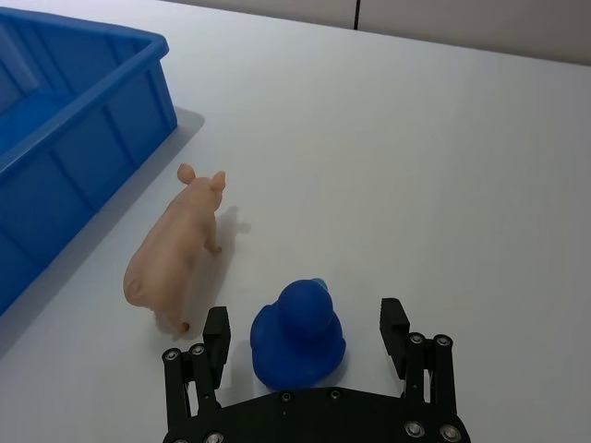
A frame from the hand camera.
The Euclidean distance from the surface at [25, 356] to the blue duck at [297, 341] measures 15 centimeters.
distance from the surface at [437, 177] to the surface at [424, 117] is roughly 7 centimeters
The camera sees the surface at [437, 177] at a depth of 27 centimeters.
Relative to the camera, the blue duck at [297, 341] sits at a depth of 16 centimeters.
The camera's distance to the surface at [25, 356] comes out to 19 centimeters.
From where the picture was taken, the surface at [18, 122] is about 31 centimeters away.
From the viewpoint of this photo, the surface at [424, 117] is 31 centimeters away.
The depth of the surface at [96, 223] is 24 centimeters.
